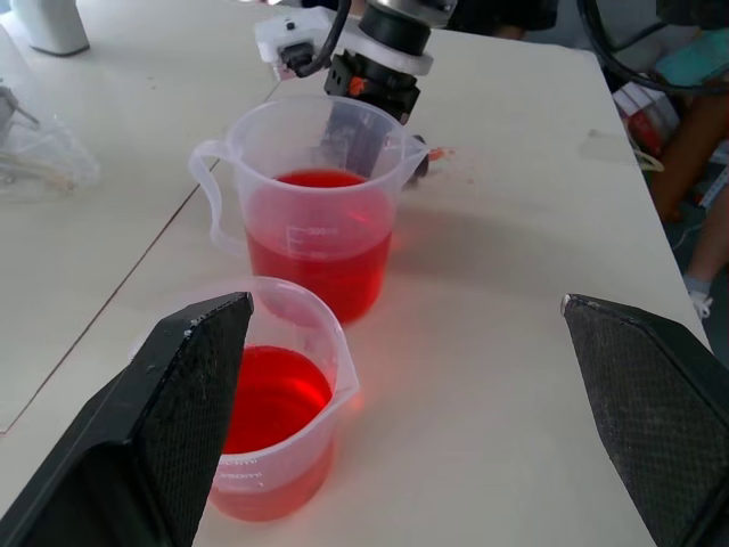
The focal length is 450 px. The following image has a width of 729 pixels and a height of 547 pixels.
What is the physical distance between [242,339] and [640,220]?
0.387 m

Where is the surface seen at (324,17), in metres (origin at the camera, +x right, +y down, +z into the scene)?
(-0.027, -0.166, 0.286)

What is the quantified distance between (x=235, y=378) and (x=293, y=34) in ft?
0.862

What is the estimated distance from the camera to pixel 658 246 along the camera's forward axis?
0.355 m

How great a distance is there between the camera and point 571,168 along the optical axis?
42.1cm

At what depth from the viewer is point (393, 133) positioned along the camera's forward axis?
252mm

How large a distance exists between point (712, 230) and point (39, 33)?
1.436 metres

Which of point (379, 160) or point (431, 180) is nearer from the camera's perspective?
point (379, 160)

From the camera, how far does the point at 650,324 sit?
75mm

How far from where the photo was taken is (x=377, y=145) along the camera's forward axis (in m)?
0.261

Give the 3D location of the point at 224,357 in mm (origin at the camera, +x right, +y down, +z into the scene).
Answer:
(-26, 15, 83)

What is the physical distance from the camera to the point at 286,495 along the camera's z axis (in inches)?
7.91

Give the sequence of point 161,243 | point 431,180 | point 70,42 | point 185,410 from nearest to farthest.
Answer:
point 185,410
point 161,243
point 431,180
point 70,42

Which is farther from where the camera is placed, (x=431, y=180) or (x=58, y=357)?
(x=431, y=180)

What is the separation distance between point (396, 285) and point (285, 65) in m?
0.163

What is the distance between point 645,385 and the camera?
0.072 meters

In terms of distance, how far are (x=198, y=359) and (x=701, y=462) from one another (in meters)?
0.074

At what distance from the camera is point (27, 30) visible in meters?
0.477

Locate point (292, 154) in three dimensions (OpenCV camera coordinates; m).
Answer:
(-0.045, -0.075, 0.276)

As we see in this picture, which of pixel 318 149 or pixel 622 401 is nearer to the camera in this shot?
pixel 622 401

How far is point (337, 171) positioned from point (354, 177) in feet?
0.041

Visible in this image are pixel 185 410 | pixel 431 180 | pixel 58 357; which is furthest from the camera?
pixel 431 180

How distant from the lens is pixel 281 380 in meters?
0.218
